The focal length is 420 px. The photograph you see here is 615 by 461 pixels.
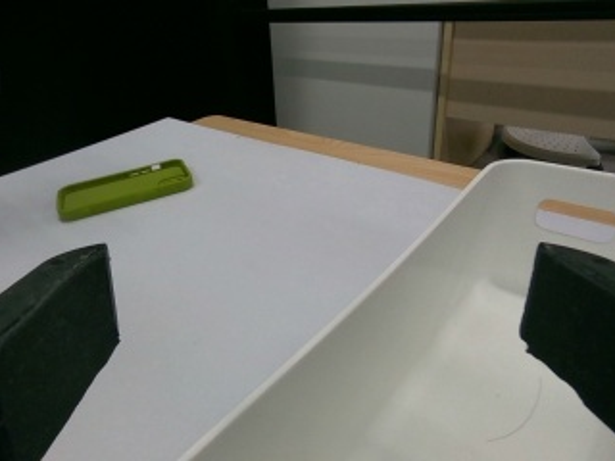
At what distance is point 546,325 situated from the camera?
84 millimetres

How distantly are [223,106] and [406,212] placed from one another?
1.196 meters

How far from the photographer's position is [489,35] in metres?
1.305

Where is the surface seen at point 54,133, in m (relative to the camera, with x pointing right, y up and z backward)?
(-0.634, 0.244, -1.000)

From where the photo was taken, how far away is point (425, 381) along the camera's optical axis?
239mm

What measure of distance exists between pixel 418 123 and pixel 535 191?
4.461 feet

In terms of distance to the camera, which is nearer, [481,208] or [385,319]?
[385,319]

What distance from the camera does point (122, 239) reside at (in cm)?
39.4

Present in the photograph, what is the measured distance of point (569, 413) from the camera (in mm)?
219

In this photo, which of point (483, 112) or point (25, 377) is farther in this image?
point (483, 112)

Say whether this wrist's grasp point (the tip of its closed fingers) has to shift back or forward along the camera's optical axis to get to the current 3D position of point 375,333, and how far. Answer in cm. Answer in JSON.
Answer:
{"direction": "forward", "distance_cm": 7.3}

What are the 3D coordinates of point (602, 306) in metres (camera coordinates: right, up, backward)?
(0.047, -0.012, -0.070)

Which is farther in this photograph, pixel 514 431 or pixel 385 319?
pixel 514 431

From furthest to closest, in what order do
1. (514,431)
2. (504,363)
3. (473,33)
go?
(473,33)
(504,363)
(514,431)

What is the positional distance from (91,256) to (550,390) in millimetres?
243

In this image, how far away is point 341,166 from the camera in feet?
1.653

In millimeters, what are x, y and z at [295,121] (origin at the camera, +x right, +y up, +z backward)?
(-59, 488, -1876)

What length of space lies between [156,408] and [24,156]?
0.977 meters

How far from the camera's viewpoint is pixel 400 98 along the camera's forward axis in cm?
153.8

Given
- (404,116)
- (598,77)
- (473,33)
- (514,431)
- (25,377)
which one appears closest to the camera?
(25,377)

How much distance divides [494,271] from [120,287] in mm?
285

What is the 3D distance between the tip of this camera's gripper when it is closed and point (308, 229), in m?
0.276

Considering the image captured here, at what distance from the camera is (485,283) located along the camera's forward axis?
29.7 cm

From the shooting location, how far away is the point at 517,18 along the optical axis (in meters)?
0.942

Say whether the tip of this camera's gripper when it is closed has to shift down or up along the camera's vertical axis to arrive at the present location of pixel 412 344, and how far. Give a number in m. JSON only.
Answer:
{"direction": "down", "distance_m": 0.054}

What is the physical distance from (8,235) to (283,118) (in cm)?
158.9

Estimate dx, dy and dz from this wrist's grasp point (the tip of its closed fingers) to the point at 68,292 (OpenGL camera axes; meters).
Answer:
(-0.044, -0.003, 0.040)
